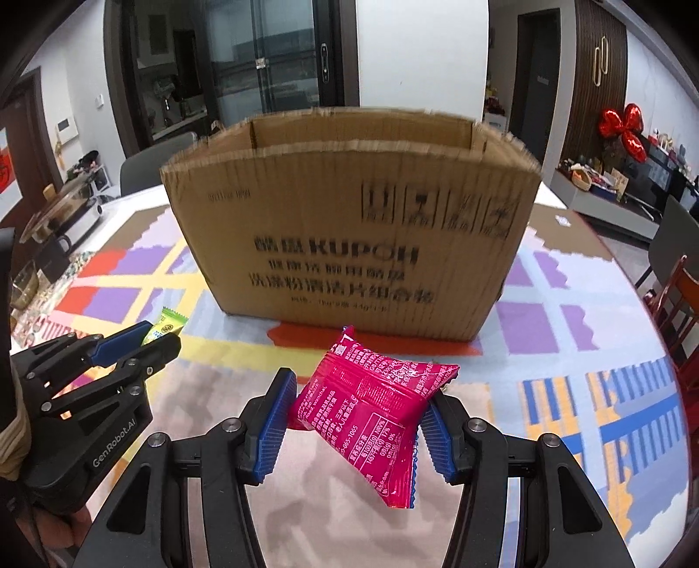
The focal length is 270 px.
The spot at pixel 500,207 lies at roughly 11.7 cm from the camera.
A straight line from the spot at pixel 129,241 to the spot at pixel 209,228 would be 40.5 cm long.
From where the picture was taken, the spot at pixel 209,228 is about 16.0 cm away.
